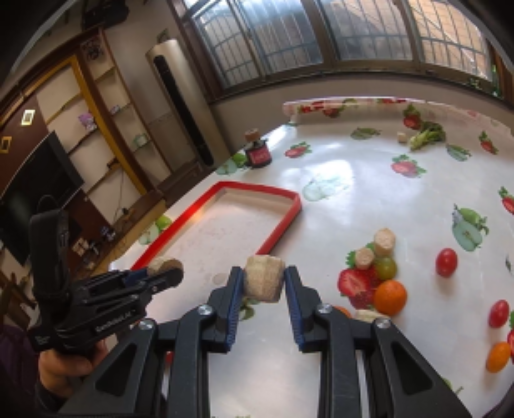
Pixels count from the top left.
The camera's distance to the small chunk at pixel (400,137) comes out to 35.4 centimetres.
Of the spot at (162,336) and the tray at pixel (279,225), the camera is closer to the spot at (162,336).
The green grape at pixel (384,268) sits 17.7 centimetres from the camera.
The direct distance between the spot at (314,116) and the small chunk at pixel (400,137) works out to 30.2 centimetres.
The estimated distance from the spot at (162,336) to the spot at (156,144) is 211.2 centimetres.
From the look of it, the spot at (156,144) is 170.0 centimetres from the camera.
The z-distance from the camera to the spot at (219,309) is 8.0 centimetres.
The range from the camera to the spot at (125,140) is 154.1 centimetres.
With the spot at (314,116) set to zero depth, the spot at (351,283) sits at -37.0 centimetres.
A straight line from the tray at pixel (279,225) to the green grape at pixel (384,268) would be 14.5 centimetres long.
